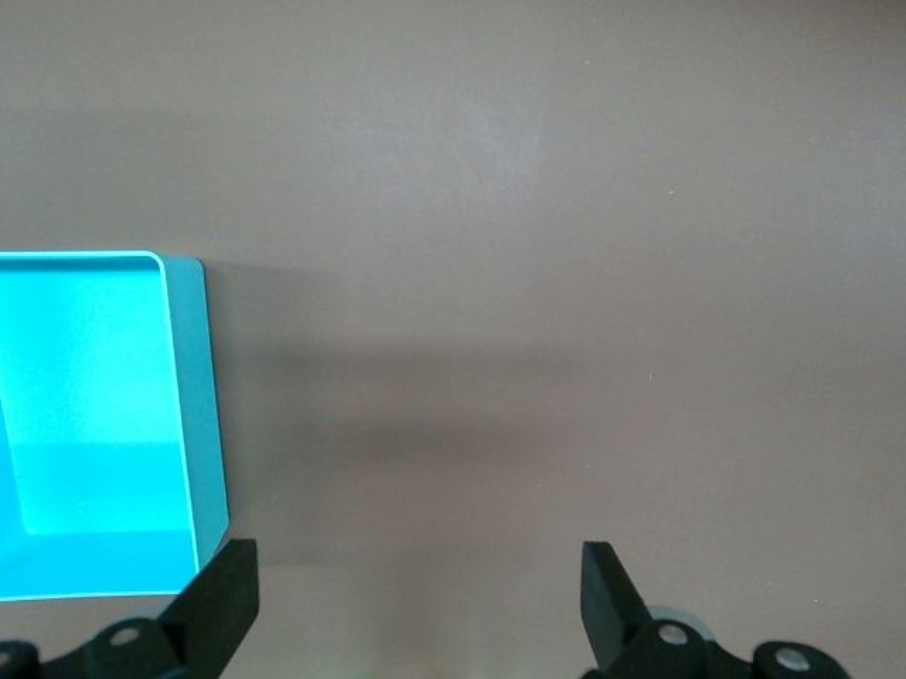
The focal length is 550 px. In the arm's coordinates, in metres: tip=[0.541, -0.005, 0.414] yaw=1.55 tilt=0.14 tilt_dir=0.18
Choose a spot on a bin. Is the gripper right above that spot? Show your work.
Bin: pixel (198, 423)
Going straight down, the gripper lands at: (435, 316)
Offset right in the picture ≈ -0.232 m
Offset up in the picture ≈ -0.089 m
Picture right, in the arm's axes = (cos(yaw), sin(yaw)) = (cos(1.55), sin(1.55)) = (0.021, 1.000)
Picture up, in the arm's axes = (-sin(yaw), cos(yaw)) = (-1.000, 0.021)
Move = offset right × picture right + offset up × picture up = -0.232 × (0.021, 1.000) + (-0.089) × (-1.000, 0.021) = (0.084, -0.234) m
Goal = tip + move = (0.541, -0.005) + (0.084, -0.234) = (0.625, -0.239) m
Distance to move = √(0.084² + (-0.234)²) = 0.249 m
Lined up (within 0.02 m)? 0.249 ≥ 0.02, so no
